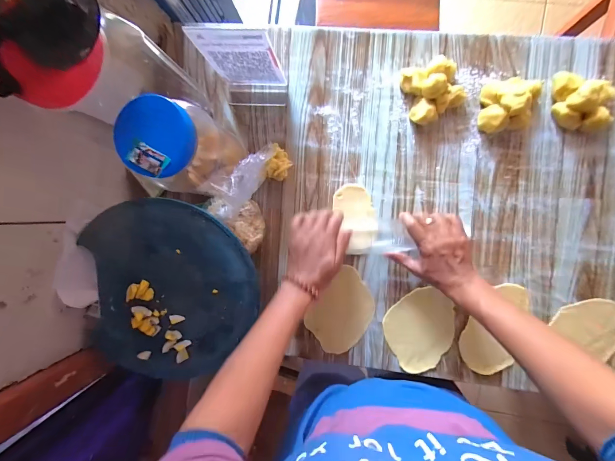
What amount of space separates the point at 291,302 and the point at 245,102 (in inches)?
14.16

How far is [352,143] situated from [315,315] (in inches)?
12.18

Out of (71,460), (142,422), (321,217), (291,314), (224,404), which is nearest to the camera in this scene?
(224,404)

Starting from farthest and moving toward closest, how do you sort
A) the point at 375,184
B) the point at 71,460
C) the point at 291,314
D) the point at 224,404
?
the point at 71,460 > the point at 375,184 > the point at 291,314 > the point at 224,404

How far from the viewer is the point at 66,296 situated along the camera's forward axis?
1.502 ft

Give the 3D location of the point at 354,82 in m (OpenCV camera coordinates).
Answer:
(0.081, -0.255, 0.506)

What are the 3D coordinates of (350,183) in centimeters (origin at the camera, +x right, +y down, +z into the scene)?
(7.5, -8.1, 50.9)

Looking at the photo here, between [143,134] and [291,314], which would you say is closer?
[143,134]

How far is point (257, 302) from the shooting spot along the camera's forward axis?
1.590ft

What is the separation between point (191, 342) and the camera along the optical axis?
19.62 inches

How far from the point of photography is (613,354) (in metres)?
0.482

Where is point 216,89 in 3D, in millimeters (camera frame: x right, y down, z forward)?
(-164, -253, 528)

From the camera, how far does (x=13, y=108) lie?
355mm

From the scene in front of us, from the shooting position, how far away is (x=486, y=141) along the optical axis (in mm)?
489

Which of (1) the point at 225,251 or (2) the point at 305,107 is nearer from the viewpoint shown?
(1) the point at 225,251

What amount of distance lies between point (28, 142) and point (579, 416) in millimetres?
707

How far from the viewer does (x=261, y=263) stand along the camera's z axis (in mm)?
535

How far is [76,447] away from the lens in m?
0.602

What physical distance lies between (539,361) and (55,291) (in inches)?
25.72

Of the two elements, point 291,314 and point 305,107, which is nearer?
point 291,314

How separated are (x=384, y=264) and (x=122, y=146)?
41.8 cm

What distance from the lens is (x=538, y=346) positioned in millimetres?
335

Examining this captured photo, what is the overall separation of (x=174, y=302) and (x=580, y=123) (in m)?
0.701
